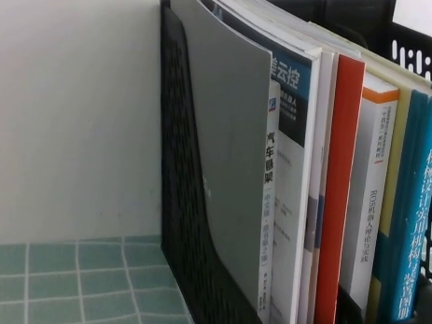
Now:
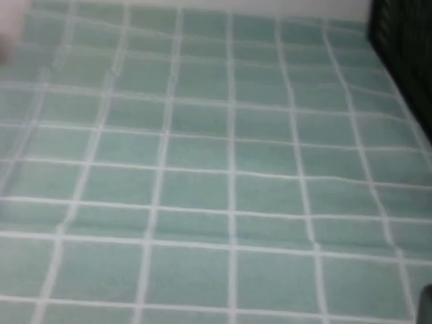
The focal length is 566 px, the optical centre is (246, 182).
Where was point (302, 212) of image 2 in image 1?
out of view
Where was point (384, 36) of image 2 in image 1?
[174, 254]
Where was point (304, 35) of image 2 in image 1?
[102, 257]
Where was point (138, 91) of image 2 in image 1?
out of view
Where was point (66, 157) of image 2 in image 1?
out of view
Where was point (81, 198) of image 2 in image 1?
out of view
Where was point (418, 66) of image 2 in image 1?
[200, 293]
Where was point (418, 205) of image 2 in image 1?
out of view
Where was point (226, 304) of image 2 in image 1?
out of view
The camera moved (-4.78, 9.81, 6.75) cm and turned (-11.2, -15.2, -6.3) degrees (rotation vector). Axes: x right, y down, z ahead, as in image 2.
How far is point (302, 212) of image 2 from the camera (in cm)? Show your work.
Same point in image 1: out of view, so can't triangulate
Estimated depth ≈ 37.1 cm
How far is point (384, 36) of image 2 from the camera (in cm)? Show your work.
Same point in image 1: (174, 254)
Lens distortion: small
Corrected for the turn = (174, 254) rotated by (11.2, 15.2, 6.3) degrees = (324, 143)
Parallax in y = 143 − 36 = 107 px
Pixels from centre = 143 − 182 = -39 px
Depth = (focal length × move down − pixels from centre × move ahead) / parallax = (566 × 9.81 − (-39) × 6.75) / 107 = (5552.46 − (-263.25)) / 107 = 5815.71 / 107 = 54.4 cm
